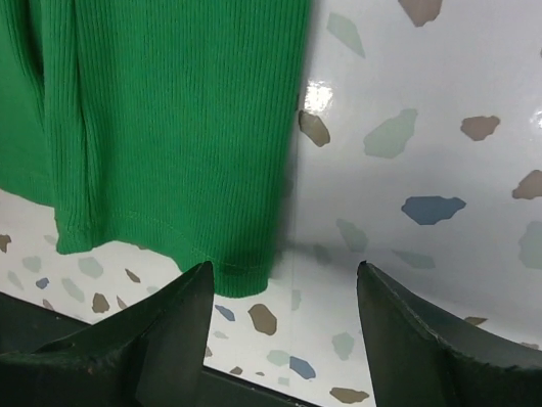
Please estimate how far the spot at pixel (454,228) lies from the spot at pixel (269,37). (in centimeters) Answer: 8.6
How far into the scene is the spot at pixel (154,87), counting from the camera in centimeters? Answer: 15.1
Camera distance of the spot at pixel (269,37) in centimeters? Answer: 12.5
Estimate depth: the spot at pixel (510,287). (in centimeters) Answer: 13.3
